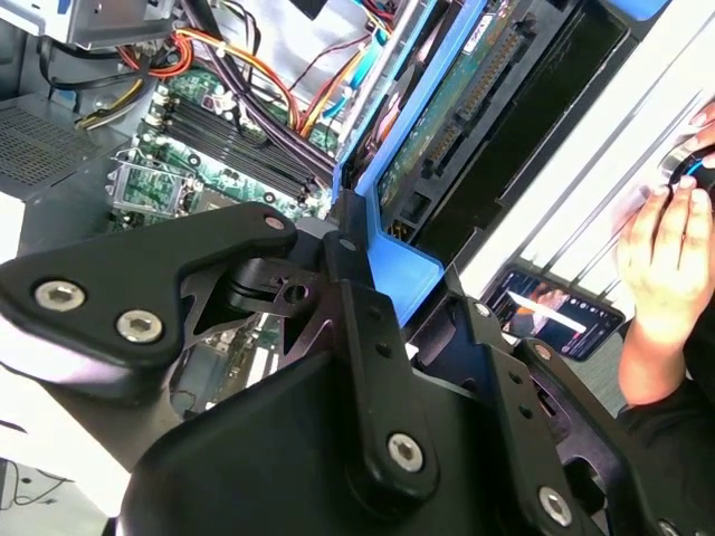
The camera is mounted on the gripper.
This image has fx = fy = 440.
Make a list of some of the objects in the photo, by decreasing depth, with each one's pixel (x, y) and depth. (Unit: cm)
- black smartphone: [525, 304], 48.6 cm
- green circuit board: [162, 178], 41.0 cm
- colored wire bundle: [141, 87], 36.1 cm
- colored wire bundle: [325, 93], 32.0 cm
- colored wire bundle: [181, 45], 31.6 cm
- colored wire bundle: [221, 47], 27.7 cm

